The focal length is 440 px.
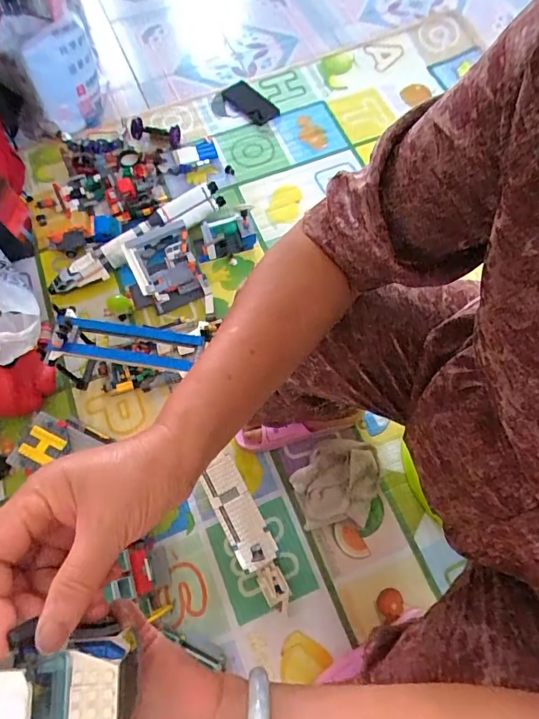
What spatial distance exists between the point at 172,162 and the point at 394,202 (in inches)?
37.70

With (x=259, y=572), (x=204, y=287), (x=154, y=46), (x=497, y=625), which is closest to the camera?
(x=497, y=625)

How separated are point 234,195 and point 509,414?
88.4cm

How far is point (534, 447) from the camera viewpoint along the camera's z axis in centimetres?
28.5

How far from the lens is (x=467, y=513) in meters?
0.387

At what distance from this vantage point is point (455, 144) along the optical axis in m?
0.255

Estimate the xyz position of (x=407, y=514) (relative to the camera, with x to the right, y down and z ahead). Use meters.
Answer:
(0.247, 0.277, 0.787)

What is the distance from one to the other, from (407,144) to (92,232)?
883 mm

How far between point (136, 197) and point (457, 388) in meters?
0.947

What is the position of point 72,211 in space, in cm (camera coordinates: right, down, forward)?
(-47.8, -36.0, 106.8)

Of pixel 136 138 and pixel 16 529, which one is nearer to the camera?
pixel 16 529

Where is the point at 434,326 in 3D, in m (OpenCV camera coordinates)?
(0.168, -0.034, 0.448)

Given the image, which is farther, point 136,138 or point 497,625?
point 136,138

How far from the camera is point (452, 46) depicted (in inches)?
46.09

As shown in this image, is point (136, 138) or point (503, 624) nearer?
point (503, 624)

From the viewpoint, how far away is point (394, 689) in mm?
289

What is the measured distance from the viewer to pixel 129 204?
106.5cm

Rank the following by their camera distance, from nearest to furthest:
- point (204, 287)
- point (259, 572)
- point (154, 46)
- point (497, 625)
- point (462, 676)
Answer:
point (462, 676) → point (497, 625) → point (259, 572) → point (204, 287) → point (154, 46)

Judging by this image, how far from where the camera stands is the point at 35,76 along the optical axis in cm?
108.5

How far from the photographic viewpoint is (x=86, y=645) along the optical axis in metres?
0.239

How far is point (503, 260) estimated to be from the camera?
0.254 m

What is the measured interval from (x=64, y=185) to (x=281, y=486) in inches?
34.73

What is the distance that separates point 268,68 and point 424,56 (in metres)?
0.412
